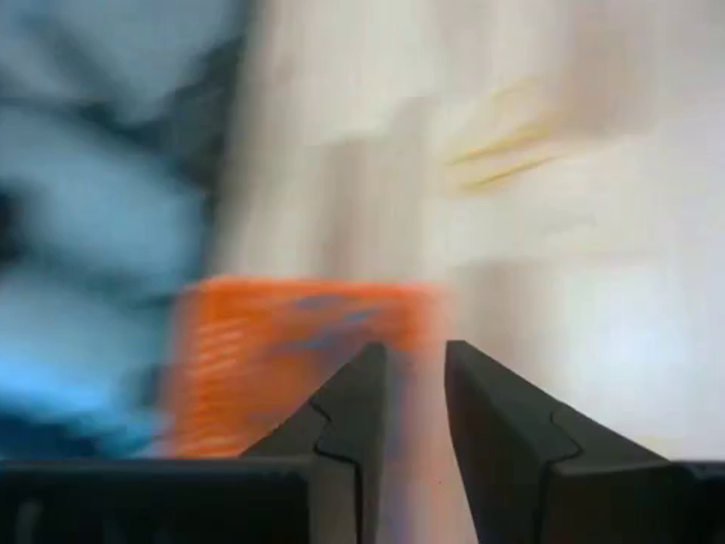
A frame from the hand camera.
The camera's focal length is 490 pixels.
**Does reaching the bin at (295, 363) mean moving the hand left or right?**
Left.

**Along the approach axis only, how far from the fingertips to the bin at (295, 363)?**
13.5 cm.

